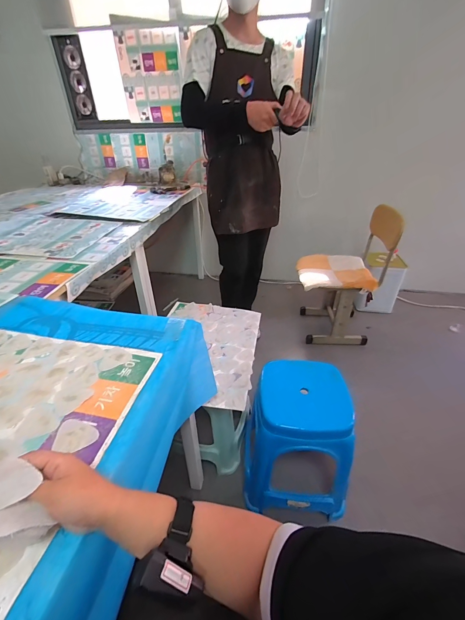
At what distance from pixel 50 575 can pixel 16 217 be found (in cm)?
153.1

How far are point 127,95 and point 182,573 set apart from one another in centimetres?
224.1

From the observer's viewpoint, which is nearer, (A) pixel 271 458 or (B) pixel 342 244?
(A) pixel 271 458

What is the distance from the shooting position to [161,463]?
19.48 inches

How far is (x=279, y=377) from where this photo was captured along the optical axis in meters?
0.92

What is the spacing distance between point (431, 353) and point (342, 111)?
4.898 feet

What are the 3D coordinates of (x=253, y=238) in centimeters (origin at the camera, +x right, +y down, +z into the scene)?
(10.9, -36.7, 146.5)

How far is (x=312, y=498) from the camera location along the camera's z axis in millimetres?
903

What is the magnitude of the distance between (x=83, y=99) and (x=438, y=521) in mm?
2972

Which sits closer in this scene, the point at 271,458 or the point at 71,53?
the point at 271,458

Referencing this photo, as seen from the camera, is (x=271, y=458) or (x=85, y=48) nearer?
(x=271, y=458)

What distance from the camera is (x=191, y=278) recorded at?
2388mm

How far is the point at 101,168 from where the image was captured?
6.595 feet

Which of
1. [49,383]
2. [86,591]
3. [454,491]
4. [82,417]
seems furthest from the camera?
[454,491]

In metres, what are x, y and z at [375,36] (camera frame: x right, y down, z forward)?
(0.609, -1.165, 1.213)

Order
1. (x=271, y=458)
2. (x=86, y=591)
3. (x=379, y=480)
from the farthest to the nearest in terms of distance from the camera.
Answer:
(x=379, y=480)
(x=271, y=458)
(x=86, y=591)

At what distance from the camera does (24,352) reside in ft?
1.91

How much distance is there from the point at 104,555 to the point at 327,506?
0.79 meters

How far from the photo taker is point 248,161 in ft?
3.97

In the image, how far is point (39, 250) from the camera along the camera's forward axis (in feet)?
3.44

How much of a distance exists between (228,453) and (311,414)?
1.304ft

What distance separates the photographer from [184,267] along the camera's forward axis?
2.39 m

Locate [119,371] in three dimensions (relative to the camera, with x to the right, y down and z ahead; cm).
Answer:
(-21.3, 11.5, 53.6)
